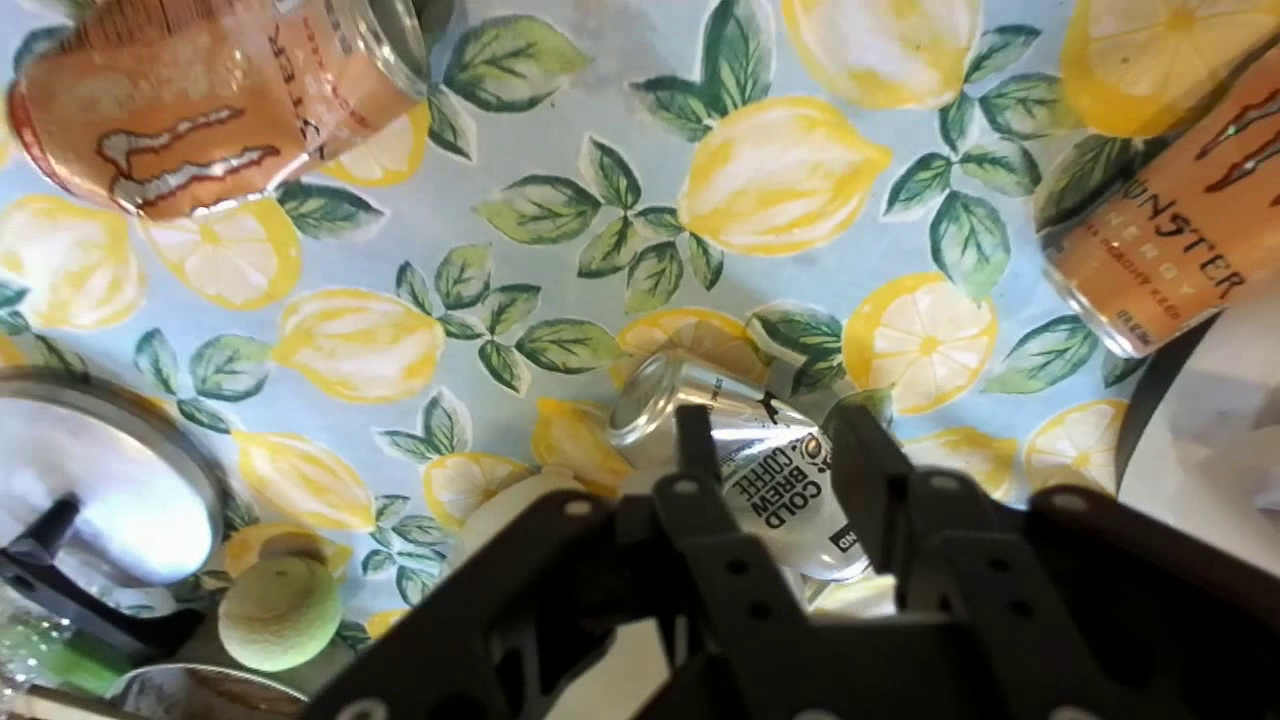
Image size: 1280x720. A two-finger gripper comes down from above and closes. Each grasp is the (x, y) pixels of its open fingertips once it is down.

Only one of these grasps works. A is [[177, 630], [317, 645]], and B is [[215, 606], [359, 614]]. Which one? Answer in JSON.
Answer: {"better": "B", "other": "slips"}

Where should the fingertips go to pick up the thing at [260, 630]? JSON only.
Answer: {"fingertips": [[211, 603], [356, 612]]}

